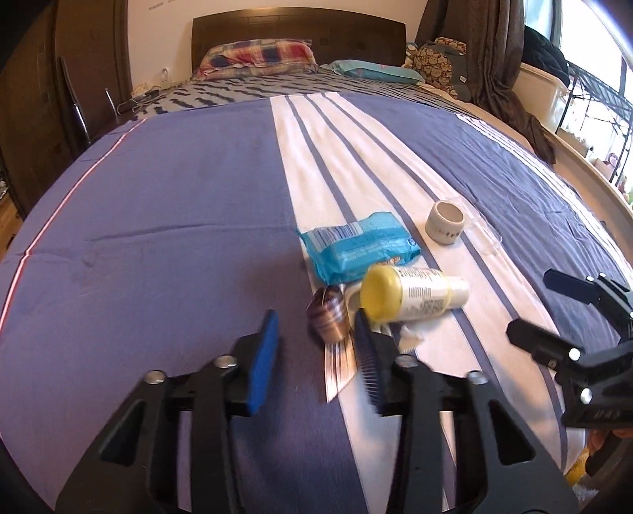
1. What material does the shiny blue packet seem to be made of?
Plastic
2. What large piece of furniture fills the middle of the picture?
A bed
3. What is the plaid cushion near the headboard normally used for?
Resting the head
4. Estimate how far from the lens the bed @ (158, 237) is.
Approx. 18.5 cm.
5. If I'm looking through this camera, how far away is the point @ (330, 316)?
Approx. 11.8 cm.
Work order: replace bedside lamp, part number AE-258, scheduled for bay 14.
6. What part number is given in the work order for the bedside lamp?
The part number is AE-258.
